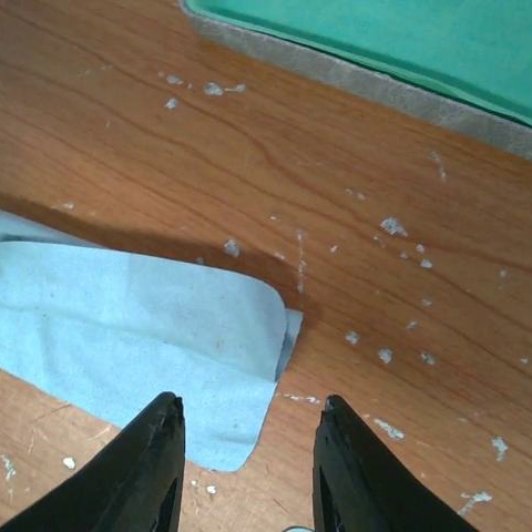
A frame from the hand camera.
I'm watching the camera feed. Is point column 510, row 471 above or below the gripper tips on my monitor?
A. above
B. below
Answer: B
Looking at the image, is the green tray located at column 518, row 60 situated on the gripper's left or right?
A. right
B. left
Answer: A
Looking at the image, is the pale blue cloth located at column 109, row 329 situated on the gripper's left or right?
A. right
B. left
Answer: B
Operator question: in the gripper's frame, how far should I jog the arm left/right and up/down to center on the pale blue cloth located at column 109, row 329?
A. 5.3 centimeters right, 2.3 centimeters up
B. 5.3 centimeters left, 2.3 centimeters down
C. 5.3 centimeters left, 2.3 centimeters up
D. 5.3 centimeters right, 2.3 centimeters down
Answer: B
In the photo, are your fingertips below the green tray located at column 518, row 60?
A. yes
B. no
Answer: A
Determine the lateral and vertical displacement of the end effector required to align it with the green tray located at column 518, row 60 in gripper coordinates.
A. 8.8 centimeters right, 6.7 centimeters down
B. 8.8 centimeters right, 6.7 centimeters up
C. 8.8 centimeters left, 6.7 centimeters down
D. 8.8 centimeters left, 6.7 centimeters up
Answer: B
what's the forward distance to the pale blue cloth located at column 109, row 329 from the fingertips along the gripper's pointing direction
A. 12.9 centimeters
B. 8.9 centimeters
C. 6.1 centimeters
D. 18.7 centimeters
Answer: C
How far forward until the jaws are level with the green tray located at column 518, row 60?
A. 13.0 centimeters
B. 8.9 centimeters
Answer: B
